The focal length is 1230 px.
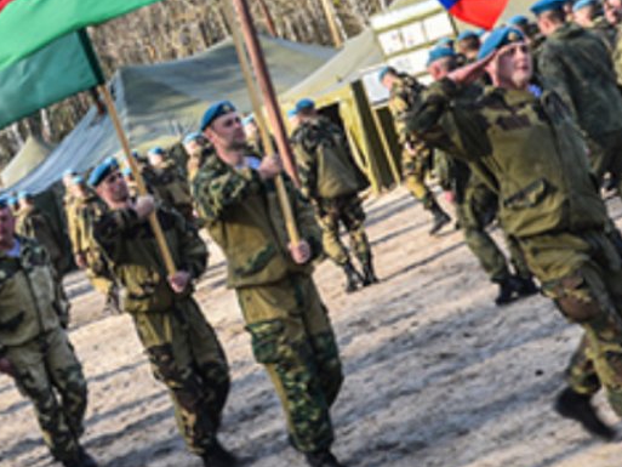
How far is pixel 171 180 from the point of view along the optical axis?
18.3 meters

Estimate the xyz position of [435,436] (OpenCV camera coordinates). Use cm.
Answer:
(70, 112, 689)

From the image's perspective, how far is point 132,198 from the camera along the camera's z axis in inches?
322

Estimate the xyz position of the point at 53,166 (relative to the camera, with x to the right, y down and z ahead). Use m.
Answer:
(-6.00, -1.58, 29.07)

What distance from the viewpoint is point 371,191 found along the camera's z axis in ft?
78.9

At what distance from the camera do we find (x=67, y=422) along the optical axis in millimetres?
8618

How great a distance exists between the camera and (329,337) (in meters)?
6.64

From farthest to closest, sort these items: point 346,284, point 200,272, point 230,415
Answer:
point 346,284
point 230,415
point 200,272

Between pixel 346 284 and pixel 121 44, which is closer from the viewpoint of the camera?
pixel 346 284

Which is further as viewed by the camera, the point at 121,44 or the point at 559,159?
the point at 121,44

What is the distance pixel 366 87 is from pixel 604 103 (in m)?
14.2

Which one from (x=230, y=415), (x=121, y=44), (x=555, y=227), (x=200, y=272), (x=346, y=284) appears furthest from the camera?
(x=121, y=44)

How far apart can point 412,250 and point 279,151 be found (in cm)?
689

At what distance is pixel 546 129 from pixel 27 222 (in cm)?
1251

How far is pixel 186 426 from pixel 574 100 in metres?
3.50

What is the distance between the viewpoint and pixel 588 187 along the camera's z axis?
5533mm

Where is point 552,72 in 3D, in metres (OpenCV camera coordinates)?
(1.73, -1.15, 8.68)

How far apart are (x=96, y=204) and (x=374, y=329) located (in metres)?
2.63

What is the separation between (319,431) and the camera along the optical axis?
6.55 meters

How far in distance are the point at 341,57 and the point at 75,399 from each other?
17210 millimetres

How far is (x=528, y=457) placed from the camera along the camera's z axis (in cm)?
597

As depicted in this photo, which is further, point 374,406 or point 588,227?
point 374,406

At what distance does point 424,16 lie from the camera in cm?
1965
